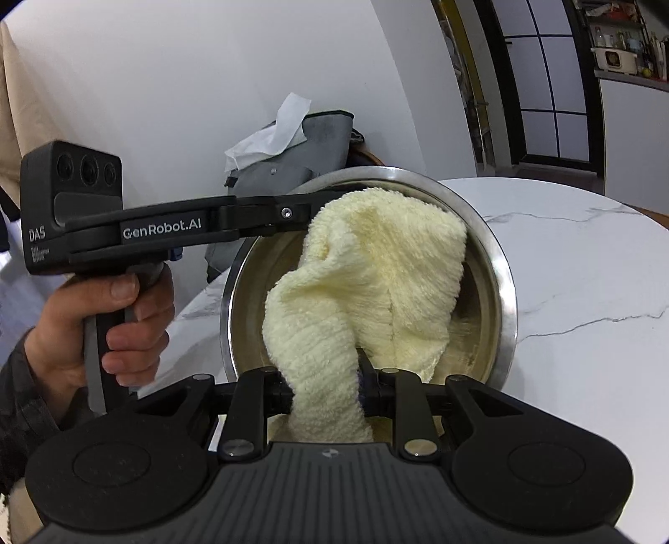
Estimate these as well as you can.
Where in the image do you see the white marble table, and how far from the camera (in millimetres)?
(x=586, y=268), 186 mm
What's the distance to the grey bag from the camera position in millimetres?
approximately 564 mm
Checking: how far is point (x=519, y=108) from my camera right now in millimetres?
approximately 1562 mm
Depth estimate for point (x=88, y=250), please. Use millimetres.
approximately 107 mm
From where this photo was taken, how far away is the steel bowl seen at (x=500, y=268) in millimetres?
approximately 113 mm
